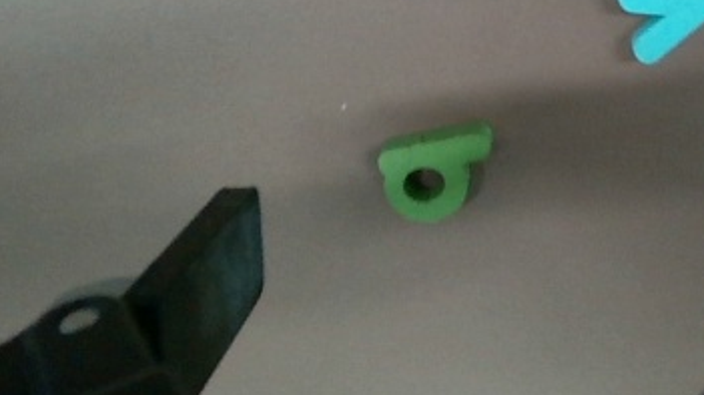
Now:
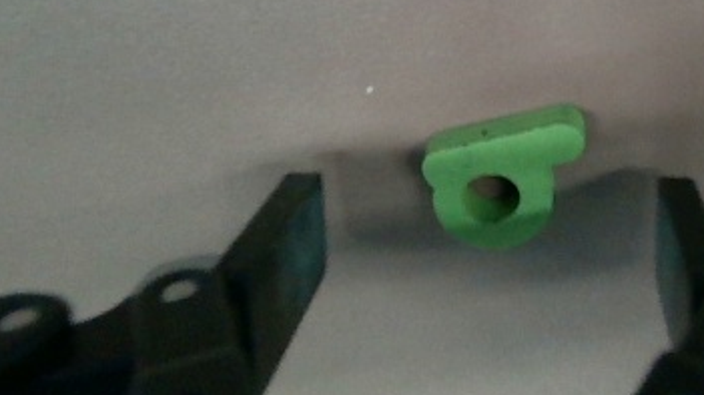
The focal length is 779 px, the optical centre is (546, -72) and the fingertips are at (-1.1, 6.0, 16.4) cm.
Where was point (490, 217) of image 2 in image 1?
[423, 198]
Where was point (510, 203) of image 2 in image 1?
[438, 188]
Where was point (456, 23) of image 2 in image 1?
[407, 61]
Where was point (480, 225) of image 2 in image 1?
[416, 204]
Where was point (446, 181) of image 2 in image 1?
[394, 172]
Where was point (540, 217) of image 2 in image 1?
[458, 198]
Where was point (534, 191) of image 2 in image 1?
[455, 180]
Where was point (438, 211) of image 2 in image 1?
[387, 194]
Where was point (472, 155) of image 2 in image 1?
[413, 154]
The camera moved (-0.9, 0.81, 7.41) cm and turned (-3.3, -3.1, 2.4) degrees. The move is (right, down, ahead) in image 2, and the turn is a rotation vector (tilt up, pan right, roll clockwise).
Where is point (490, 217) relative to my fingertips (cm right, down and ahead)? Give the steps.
Match in image 1: (423, 198)
Lens distortion: small
Without the rotation = (423, 198) rotated by (3.3, 3.1, -2.4) degrees = (478, 151)
Disparity in y = 151 - 217 = -66 px
Pixels from centre = 151 - (-72) = 223 px
Depth = (focal length · move down - pixels from centre · move ahead) / disparity = (779 · 0.81 - 223 · 7.41) / (-66) = (630.99 - 1652.43) / (-66) = -1021.44 / (-66) = 15.5 cm
Right of the camera = (x - centre x) · depth / focal length = (490 - 546) · 15.5 / 779 = -1.1 cm
Down from the camera = (y - centre y) · depth / focal length = (217 - (-72)) · 15.5 / 779 = 5.8 cm
From the fingertips = (right, down, depth) - fingertips = (-1.1, 5.8, 15.5) - (-1.1, 6.0, 16.4) = (0.0, -0.2, -0.9) cm
Between the fingers? yes
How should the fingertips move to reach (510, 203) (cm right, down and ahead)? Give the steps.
Match in image 1: (438, 188)
Lens distortion: small
Without the rotation = (438, 188) rotated by (3.3, 3.1, -2.4) degrees = (492, 141)
Disparity in y = 141 - 203 = -62 px
Pixels from centre = 141 - (-72) = 213 px
Depth = (focal length · move down - pixels from centre · move ahead) / disparity = (779 · 0.81 - 213 · 7.41) / (-62) = (630.99 - 1578.33) / (-62) = -947.34 / (-62) = 15.3 cm
Right of the camera = (x - centre x) · depth / focal length = (510 - 546) · 15.3 / 779 = -0.7 cm
Down from the camera = (y - centre y) · depth / focal length = (203 - (-72)) · 15.3 / 779 = 5.4 cm
From the fingertips = (right, down, depth) - fingertips = (-0.7, 5.4, 15.3) - (-1.1, 6.0, 16.4) = (0.4, -0.6, -1.1) cm
Between the fingers? yes
